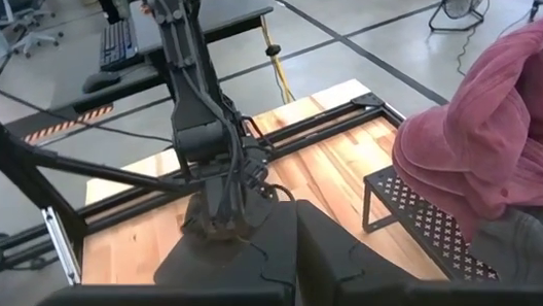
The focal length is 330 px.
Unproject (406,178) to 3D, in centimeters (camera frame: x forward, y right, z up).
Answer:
(46.5, 18.7, -3.6)

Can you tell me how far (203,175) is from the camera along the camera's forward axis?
44.0 cm

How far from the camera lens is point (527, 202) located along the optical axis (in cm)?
34.0

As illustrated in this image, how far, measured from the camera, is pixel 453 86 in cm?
223.8

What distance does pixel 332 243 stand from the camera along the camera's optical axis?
0.244ft

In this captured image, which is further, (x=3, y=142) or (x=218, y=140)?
(x=3, y=142)

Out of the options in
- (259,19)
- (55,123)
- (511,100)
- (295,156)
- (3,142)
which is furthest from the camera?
(55,123)

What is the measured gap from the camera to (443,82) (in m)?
2.29

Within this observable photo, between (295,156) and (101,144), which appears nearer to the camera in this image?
(295,156)

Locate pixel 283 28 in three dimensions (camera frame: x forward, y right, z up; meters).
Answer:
(3.453, 0.119, 1.284)

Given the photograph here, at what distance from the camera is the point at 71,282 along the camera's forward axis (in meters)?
0.60

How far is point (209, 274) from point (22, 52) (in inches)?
210.02

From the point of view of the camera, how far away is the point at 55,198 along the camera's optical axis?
0.61 meters

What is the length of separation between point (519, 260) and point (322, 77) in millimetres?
2397

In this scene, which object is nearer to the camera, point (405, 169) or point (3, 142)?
point (405, 169)

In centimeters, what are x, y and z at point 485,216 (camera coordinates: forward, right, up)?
(35.0, 22.4, -6.7)

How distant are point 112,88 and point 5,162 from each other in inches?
22.00

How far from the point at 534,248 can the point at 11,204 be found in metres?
2.67

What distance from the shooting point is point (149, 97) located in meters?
2.89

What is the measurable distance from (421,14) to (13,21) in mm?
4985

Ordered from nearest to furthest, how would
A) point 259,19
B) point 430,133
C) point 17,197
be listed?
point 430,133, point 259,19, point 17,197

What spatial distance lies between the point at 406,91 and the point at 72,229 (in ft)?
7.16

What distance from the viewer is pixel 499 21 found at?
2756mm
